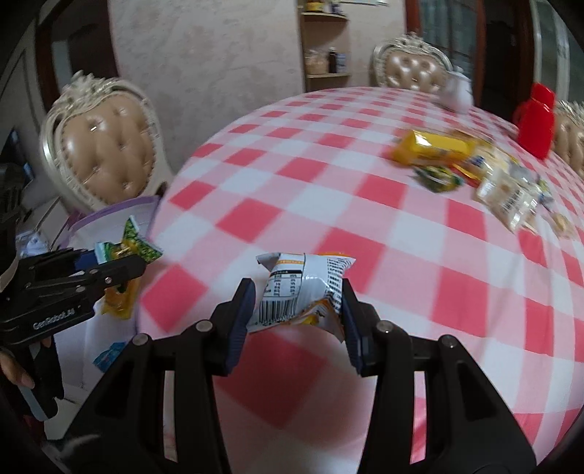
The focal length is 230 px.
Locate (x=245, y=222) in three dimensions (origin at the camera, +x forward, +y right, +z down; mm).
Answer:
(230, -51, -6)

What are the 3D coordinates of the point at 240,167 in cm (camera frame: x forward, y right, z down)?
(32.3, -8.1, -9.1)

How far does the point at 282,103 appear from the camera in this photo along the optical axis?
61.1 centimetres

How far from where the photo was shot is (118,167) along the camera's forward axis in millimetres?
529

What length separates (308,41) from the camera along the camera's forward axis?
0.953 metres

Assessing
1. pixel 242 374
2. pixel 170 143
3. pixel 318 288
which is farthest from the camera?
pixel 170 143

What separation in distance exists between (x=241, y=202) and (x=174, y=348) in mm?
203

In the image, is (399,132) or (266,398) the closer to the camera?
(266,398)

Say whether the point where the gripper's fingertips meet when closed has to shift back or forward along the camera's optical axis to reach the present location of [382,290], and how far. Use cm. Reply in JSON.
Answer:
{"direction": "forward", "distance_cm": 2.9}

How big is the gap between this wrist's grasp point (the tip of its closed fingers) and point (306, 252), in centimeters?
6.8

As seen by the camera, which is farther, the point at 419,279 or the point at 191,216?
the point at 191,216

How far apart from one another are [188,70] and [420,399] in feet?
4.348

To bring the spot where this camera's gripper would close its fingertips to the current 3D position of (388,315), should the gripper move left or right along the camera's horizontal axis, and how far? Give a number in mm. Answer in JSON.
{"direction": "right", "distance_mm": 66}

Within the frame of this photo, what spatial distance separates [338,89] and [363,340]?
86.8 centimetres

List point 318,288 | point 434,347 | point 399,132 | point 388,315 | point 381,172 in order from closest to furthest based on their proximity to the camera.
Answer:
1. point 434,347
2. point 318,288
3. point 388,315
4. point 381,172
5. point 399,132

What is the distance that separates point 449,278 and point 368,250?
0.257 feet

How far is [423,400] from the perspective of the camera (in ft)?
0.304

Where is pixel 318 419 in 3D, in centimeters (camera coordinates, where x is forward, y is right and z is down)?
(9.7, 1.4, 11.4)

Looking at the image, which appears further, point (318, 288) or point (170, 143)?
point (170, 143)

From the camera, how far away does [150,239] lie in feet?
0.746

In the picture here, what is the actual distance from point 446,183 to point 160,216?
0.364m

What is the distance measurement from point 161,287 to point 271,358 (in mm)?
122

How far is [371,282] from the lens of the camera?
0.543 feet

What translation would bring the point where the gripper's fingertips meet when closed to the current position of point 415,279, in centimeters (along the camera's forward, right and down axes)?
(3.2, 9.7, 0.6)

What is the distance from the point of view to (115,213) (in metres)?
0.310

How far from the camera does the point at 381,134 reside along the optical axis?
377mm

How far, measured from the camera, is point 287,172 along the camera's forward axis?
297mm
